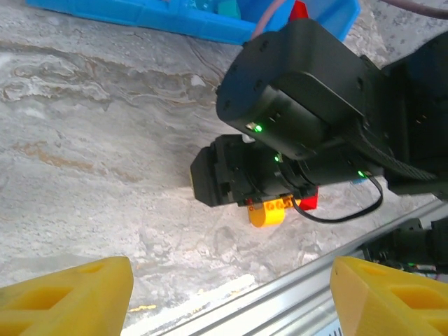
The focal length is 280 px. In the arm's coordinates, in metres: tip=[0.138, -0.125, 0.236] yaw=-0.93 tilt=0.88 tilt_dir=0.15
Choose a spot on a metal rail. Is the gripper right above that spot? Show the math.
Metal rail: pixel (280, 294)
Spot straight below the gripper: (122, 258)
Gap right in the image ≈ 0.208 m
Gap up in the image ≈ -0.047 m
Image right, in the arm's axes = (cos(yaw), sin(yaw)) = (cos(-0.93), sin(-0.93)) = (0.598, -0.802)
Image up, in the arm's axes = (-sin(yaw), cos(yaw)) = (0.802, 0.598)
Move = gap right * image right + gap up * image up = 0.208 * (0.598, -0.802) + (-0.047) * (0.802, 0.598) = (0.087, -0.195) m
New position = tip + move = (0.138, -0.125) + (0.087, -0.195) = (0.225, -0.320) m
Distance to move = sqrt(0.087^2 + (-0.195)^2) = 0.214 m
Lined up (within 0.02 m)? 0.214 >= 0.02, so no
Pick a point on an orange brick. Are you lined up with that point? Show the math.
Orange brick: pixel (267, 213)
Spot straight below the gripper: (122, 258)
Gap right in the image ≈ 0.161 m
Gap up in the image ≈ 0.053 m
Image right, in the arm's axes = (cos(yaw), sin(yaw)) = (cos(-0.93), sin(-0.93)) = (0.598, -0.802)
Image up, in the arm's axes = (-sin(yaw), cos(yaw)) = (0.802, 0.598)
Move = gap right * image right + gap up * image up = 0.161 * (0.598, -0.802) + 0.053 * (0.802, 0.598) = (0.139, -0.097) m
New position = tip + move = (0.138, -0.125) + (0.139, -0.097) = (0.277, -0.222) m
Distance to move = sqrt(0.139^2 + (-0.097)^2) = 0.169 m
Lined up (within 0.02 m)? 0.169 >= 0.02, so no
